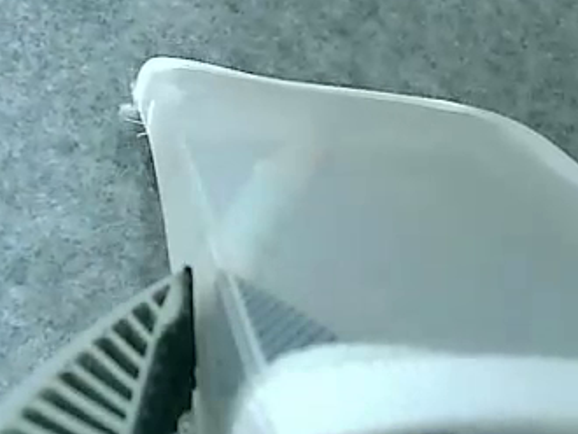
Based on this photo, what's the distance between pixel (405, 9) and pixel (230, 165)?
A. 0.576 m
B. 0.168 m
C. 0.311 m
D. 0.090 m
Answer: D. 0.090 m
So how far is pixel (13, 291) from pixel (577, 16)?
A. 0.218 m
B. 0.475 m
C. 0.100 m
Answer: A. 0.218 m
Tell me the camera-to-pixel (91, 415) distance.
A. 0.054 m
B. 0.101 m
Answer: B. 0.101 m
